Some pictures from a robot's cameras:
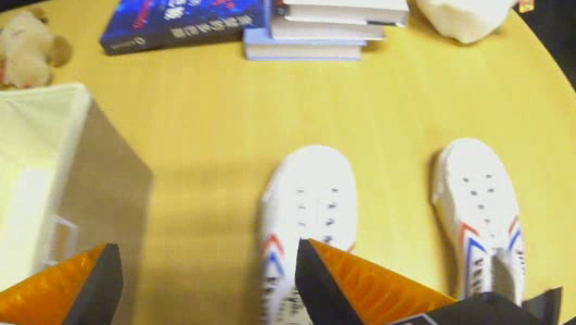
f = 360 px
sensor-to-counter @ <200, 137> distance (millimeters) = 408
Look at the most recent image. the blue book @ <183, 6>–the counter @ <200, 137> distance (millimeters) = 246
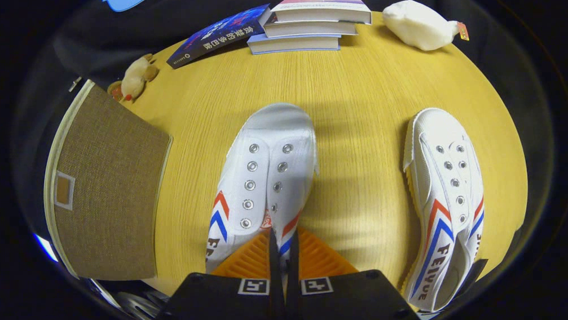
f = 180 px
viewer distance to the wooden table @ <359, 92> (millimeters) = 217
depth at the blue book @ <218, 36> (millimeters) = 275
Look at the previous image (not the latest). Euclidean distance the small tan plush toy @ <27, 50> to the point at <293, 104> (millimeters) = 452
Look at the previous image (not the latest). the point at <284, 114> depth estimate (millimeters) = 426
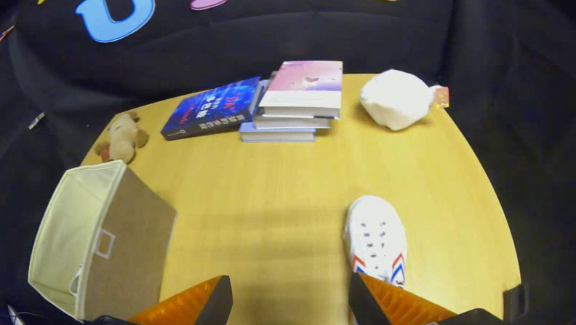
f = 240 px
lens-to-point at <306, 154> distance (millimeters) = 488
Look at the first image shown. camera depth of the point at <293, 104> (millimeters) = 435
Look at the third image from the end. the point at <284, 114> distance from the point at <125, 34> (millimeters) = 284
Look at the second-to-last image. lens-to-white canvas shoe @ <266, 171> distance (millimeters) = 155
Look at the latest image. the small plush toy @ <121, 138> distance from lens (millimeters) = 572
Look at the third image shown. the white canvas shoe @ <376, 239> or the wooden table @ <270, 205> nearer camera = white canvas shoe
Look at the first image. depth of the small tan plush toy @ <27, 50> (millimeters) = 447
